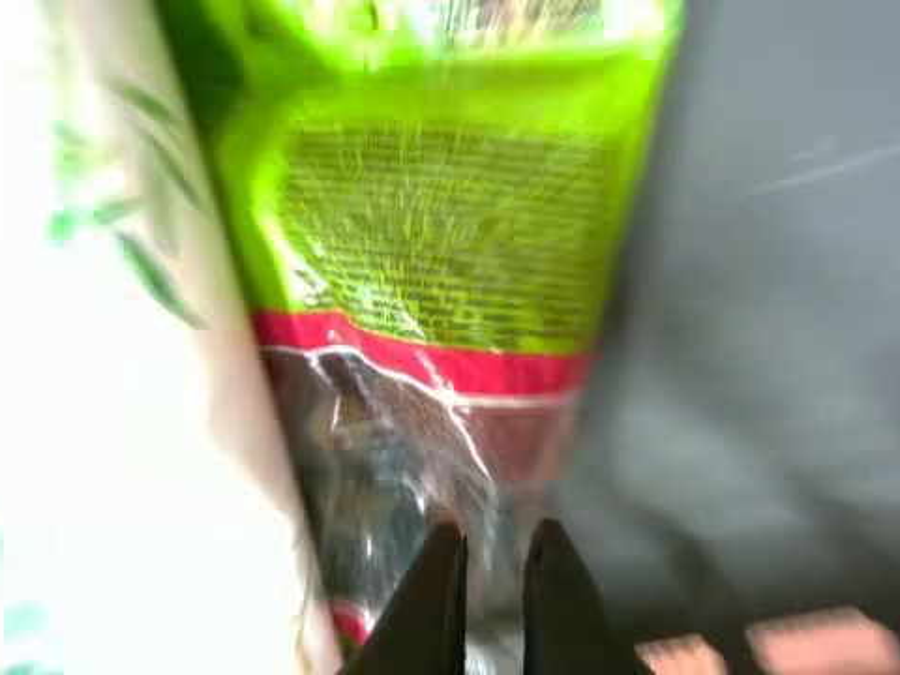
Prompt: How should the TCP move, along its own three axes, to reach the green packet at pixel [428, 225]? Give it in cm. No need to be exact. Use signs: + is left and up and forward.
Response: 1, 4, 4

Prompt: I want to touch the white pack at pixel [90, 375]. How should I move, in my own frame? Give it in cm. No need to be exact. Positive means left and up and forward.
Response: 7, 2, 2

